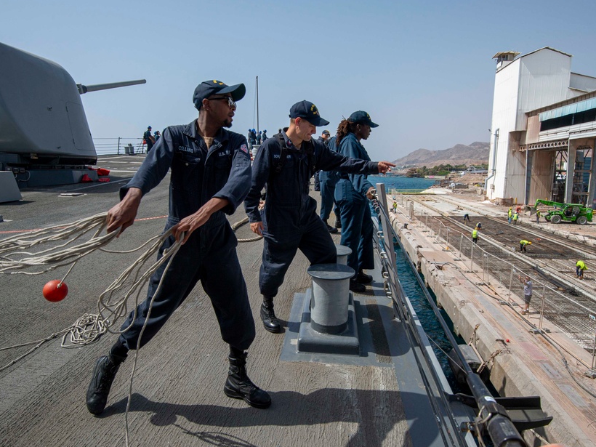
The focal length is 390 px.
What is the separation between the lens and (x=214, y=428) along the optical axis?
2.15 meters

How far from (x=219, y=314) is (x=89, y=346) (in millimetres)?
1308

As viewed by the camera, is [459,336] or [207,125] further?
[459,336]

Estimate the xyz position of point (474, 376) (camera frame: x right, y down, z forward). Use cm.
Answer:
(72, 62, 158)

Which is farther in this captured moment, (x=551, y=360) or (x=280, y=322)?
(x=551, y=360)

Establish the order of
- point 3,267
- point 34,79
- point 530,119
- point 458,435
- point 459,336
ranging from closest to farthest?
point 458,435
point 3,267
point 459,336
point 34,79
point 530,119

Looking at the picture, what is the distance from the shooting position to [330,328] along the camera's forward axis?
300cm

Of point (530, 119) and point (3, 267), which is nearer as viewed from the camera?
point (3, 267)

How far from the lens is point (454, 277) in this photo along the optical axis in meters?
12.9

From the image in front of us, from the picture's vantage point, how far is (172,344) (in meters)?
3.04

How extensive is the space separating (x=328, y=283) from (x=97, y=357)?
1.75m

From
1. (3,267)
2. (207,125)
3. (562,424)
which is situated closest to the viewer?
(3,267)

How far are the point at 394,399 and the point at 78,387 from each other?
1.97 m

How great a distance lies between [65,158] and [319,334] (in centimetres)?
1438

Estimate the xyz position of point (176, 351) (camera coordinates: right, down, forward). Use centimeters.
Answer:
(-90, 96, 293)

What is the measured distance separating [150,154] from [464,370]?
1.93m

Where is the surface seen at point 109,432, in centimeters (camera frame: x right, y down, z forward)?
(-100, 111, 208)

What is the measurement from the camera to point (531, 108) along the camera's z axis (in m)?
32.0

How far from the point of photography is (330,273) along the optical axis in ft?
9.74

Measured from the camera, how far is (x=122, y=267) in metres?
4.98

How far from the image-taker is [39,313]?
3549 millimetres

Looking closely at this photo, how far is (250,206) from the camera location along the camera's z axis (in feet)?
10.6

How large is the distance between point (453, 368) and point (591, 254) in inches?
701
